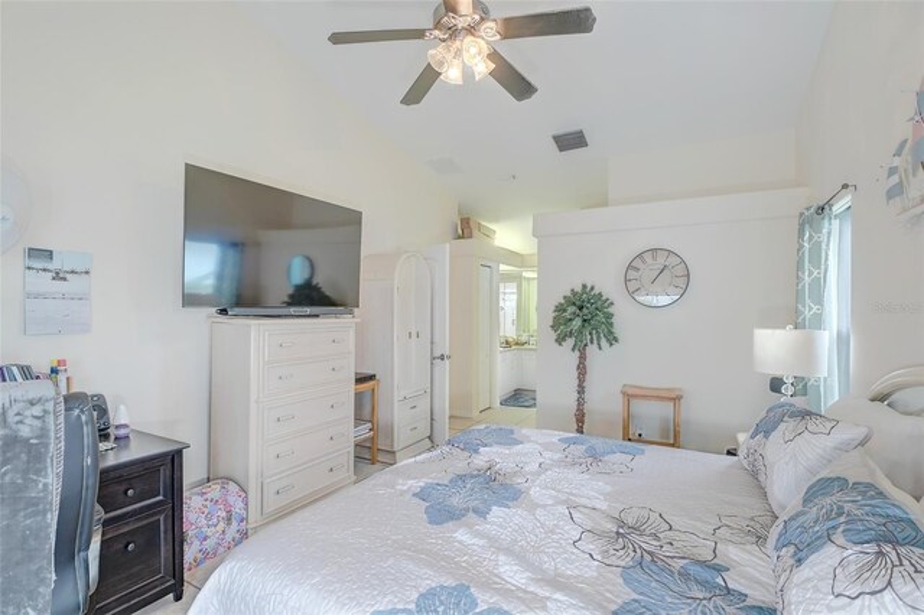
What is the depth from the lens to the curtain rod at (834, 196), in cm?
255.5
